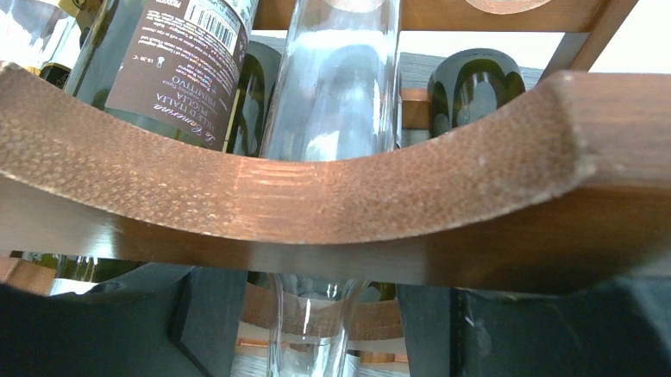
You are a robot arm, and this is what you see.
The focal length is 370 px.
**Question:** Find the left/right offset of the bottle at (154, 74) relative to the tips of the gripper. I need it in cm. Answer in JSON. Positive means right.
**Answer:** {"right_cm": -6.9}

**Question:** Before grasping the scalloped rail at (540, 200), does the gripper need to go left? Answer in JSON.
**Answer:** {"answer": false}

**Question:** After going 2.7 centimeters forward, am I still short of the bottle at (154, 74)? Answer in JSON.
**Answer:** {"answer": true}

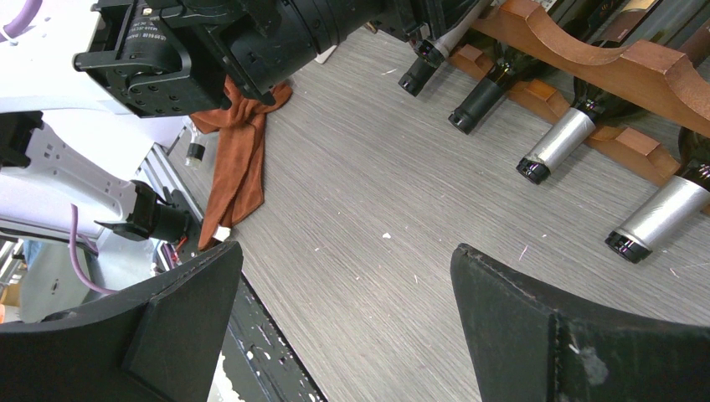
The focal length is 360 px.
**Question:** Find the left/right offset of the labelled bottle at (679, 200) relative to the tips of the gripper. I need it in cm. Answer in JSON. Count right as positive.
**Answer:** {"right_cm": 24.2}

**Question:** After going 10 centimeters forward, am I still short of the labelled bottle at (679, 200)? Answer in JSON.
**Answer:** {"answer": false}

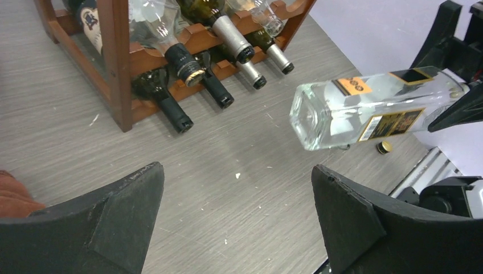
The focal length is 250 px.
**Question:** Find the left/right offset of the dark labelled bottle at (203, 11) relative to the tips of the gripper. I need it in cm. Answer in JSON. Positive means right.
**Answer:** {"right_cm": -5.1}

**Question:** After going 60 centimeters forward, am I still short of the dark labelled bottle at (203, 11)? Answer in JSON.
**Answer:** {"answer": false}

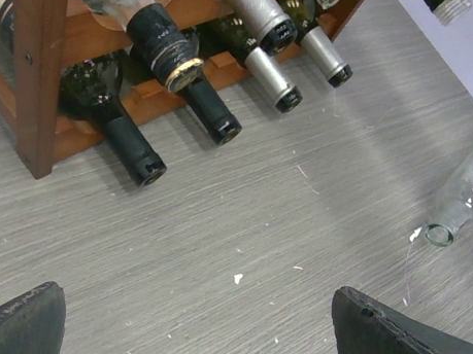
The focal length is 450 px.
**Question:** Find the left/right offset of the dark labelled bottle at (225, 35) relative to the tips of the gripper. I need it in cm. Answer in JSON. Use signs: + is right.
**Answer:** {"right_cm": 2.4}

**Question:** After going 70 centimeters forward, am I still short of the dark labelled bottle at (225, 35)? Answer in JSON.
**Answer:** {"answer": false}

